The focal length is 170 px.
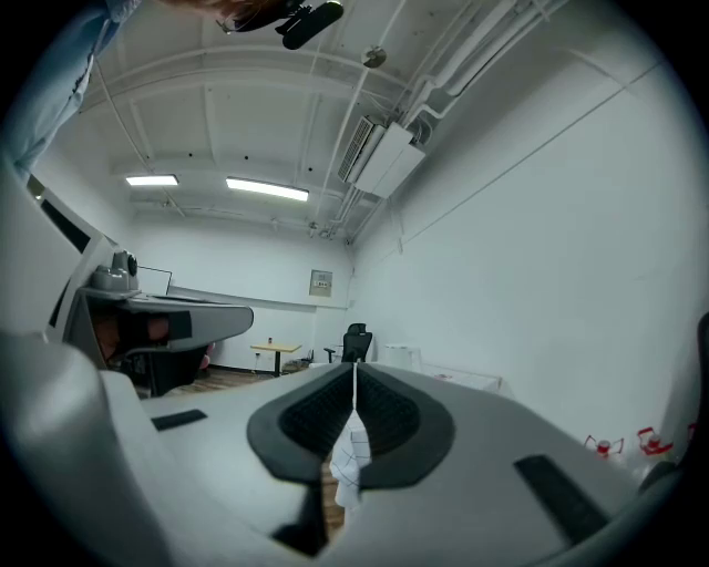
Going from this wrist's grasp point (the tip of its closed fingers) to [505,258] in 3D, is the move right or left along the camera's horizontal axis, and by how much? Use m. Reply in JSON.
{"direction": "right", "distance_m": 1.001}

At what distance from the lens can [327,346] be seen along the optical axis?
311.5 cm

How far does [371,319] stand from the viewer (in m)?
2.54

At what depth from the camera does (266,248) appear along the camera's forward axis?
3103 mm

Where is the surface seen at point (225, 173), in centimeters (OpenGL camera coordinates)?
(-214.0, 178.7, -208.0)

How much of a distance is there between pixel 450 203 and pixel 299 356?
3297mm

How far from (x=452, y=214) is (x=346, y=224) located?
2.23 meters

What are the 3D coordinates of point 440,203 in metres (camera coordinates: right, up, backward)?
(0.861, 0.781, -1.487)

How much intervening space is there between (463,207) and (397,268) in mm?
1057

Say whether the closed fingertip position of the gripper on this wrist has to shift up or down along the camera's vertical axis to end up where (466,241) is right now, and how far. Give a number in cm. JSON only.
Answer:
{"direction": "up", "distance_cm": 36.6}

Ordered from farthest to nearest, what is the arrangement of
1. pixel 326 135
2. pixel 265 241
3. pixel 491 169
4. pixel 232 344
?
1. pixel 265 241
2. pixel 232 344
3. pixel 326 135
4. pixel 491 169

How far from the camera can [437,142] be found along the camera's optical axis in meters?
1.50

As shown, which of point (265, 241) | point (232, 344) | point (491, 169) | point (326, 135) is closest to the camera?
point (491, 169)

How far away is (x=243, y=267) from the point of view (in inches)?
112.93

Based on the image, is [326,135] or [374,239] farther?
[374,239]

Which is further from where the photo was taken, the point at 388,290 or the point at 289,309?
the point at 289,309

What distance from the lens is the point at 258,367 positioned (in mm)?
2642

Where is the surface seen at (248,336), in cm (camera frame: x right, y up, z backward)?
(-194.9, -102.0, -270.6)

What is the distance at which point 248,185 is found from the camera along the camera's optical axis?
1.83 meters

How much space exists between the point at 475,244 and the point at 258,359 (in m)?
3.57

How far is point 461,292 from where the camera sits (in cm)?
119.2

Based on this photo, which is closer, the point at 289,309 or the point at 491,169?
the point at 491,169

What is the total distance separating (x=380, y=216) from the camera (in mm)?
2686

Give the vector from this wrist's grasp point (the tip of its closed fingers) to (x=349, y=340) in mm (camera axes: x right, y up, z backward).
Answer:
(-59, -731, -2016)

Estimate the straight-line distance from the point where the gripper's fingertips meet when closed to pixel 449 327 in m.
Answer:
1.43

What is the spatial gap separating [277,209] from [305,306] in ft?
6.44

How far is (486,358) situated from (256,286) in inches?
134.57
